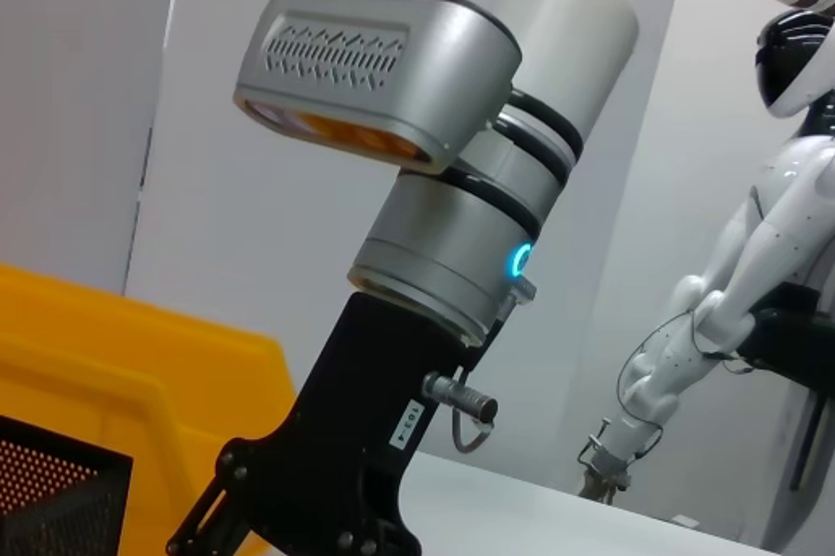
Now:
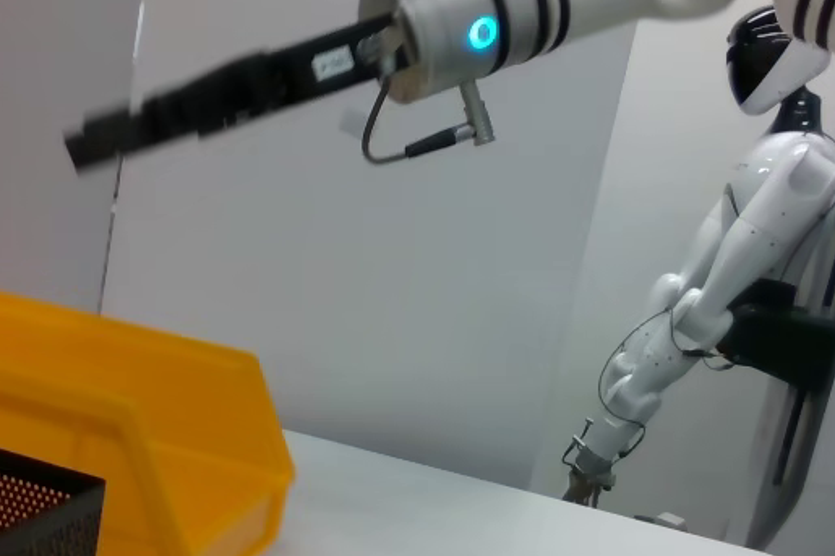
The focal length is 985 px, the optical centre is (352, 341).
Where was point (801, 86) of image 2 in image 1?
[831, 90]
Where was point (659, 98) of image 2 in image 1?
[686, 98]
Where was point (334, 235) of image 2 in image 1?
[358, 226]
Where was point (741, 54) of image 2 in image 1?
[771, 56]
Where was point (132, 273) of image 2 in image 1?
[156, 258]
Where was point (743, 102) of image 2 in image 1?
[771, 105]
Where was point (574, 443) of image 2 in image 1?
[590, 443]
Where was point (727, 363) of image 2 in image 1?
[747, 367]
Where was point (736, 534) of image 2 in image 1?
[752, 536]
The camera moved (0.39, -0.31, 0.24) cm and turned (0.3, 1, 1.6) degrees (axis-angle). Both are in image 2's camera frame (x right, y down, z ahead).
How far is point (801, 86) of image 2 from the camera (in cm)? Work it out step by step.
In image 1: (831, 90)
Lens distortion: small
Corrected for the turn = (831, 90) rotated by (-0.3, -1, -1.6) degrees = (802, 85)
Shift in x = 802 - 801 = 1 px, too small to triangulate
Depth by eye ≈ 199.2 cm
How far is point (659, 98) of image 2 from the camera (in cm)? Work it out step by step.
In image 1: (686, 98)
Lens distortion: small
Corrected for the turn = (686, 98) rotated by (-0.3, -1, -1.6) degrees = (660, 96)
Shift in y = 96 - 98 = -2 px, too small to triangulate
Depth by eye ≈ 239.3 cm
